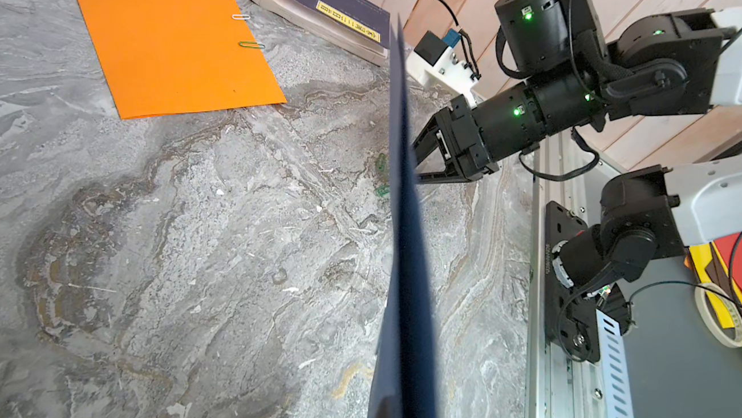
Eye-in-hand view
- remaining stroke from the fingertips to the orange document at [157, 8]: 0.37 m
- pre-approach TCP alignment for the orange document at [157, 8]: left 0.25 m, up 0.07 m
